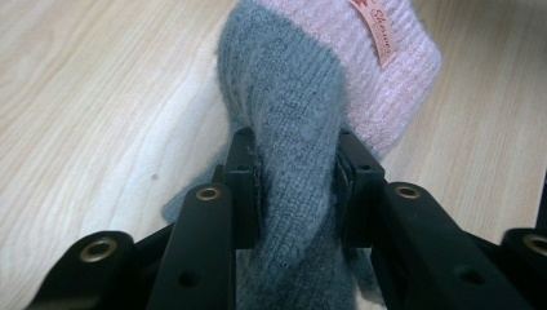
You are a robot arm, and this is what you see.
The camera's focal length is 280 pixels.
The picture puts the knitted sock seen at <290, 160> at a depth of 83mm.
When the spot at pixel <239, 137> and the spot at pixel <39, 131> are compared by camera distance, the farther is the spot at pixel <39, 131>.
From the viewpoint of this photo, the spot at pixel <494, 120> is 203mm away.
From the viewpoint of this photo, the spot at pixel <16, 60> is 187mm away.
